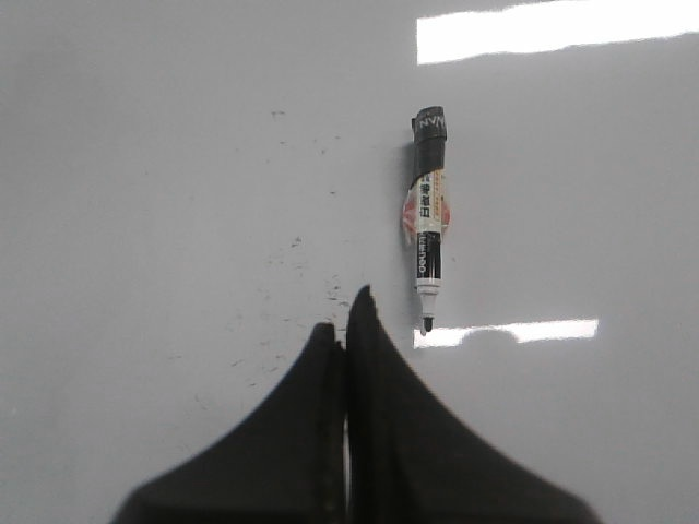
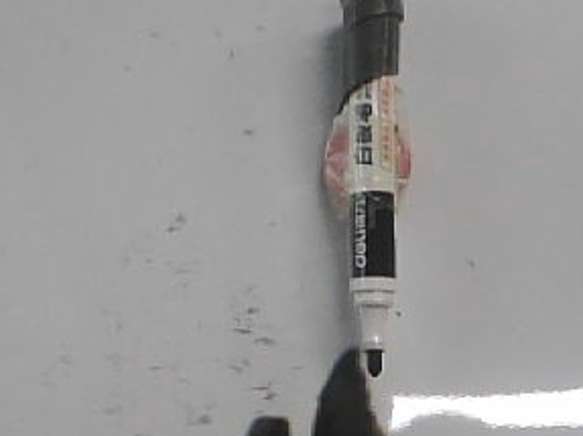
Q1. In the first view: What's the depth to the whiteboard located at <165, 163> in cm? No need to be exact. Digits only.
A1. 37

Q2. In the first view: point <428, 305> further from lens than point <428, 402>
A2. Yes

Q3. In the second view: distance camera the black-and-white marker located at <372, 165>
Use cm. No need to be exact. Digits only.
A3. 32

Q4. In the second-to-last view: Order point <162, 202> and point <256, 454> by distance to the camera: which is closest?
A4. point <256, 454>

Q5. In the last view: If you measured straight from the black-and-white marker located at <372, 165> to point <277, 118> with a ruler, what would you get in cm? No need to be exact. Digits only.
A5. 5

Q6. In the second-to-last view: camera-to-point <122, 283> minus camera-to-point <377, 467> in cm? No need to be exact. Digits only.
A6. 27

